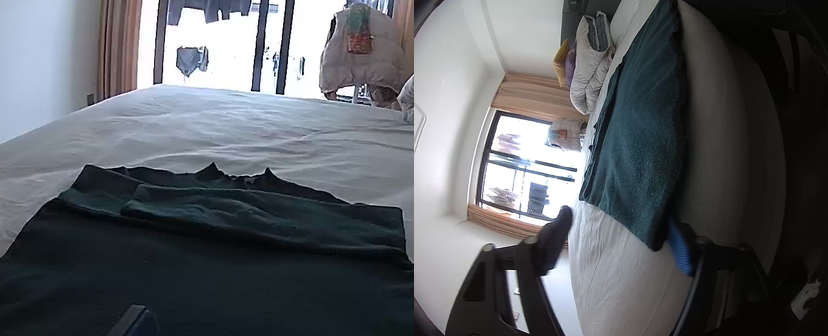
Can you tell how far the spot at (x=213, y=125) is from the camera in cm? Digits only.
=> 102.7
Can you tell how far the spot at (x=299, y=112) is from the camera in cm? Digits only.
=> 130.6
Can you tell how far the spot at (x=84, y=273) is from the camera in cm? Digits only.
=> 34.9
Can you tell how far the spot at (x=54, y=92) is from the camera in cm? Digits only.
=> 218.7
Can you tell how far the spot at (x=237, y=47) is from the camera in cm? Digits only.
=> 283.1
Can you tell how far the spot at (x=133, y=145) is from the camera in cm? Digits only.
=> 78.8
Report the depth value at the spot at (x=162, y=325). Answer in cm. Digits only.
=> 28.9
